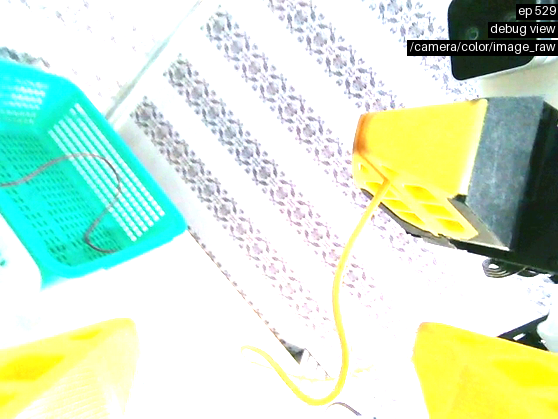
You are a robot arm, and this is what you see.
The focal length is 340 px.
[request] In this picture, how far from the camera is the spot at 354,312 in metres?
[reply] 0.765 m
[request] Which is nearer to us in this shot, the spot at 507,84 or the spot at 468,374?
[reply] The spot at 468,374
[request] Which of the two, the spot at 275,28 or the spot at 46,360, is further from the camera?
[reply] The spot at 275,28
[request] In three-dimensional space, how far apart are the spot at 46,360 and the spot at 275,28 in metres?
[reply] 0.752 m
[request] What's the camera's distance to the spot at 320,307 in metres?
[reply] 0.786 m
